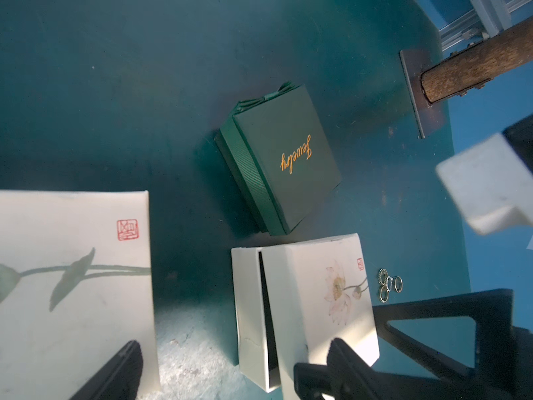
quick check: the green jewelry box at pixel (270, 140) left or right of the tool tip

right

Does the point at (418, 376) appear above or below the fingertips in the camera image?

below

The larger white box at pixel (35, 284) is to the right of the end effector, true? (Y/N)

N

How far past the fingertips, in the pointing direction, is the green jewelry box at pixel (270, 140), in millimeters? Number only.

95

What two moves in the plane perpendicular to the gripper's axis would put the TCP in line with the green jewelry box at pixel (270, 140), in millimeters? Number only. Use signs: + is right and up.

[24, 59]

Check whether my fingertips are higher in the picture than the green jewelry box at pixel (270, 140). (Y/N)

N

